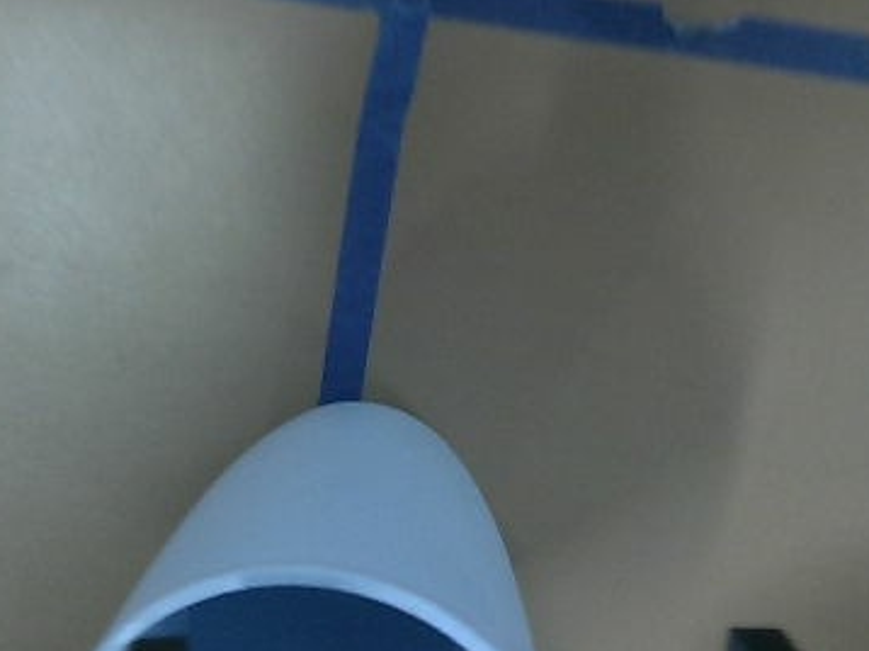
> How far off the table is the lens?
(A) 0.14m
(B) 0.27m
B
